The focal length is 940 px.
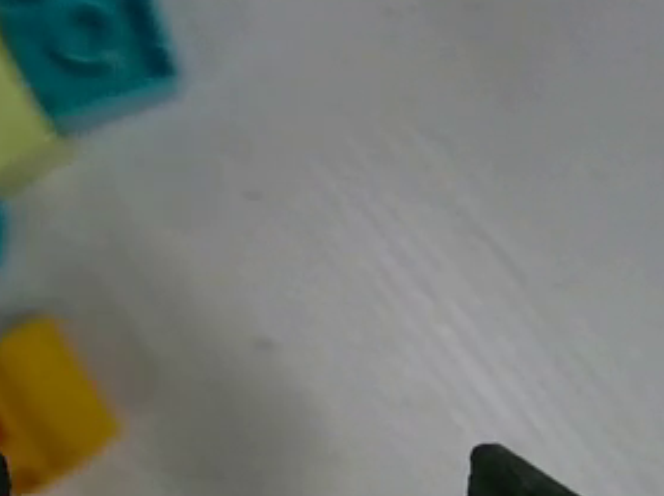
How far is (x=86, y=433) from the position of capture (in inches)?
7.68

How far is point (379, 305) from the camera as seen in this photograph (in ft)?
0.73

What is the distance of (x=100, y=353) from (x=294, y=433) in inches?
1.94

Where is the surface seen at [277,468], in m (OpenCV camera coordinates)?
(-0.013, 0.052, 0.218)

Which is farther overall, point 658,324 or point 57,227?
point 658,324

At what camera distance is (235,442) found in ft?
0.71

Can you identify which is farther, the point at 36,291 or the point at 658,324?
the point at 658,324

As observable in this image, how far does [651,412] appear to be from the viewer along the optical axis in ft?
0.76

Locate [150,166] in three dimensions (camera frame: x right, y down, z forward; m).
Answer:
(-0.042, -0.018, 0.216)

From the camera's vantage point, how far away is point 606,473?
23.0 cm

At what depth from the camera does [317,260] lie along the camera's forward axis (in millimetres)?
221

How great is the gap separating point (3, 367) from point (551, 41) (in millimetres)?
147

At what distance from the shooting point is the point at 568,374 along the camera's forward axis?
0.751 ft

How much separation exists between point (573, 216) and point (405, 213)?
0.04 m

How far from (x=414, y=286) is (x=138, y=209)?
0.07 meters

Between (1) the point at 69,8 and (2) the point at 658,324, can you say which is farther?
(2) the point at 658,324

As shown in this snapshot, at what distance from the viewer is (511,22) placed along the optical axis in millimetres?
230

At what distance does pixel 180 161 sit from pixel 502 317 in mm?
85

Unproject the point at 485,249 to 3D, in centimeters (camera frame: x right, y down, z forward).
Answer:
(3.6, 0.1, 22.7)

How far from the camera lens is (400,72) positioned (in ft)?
0.74

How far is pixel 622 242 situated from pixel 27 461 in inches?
5.82
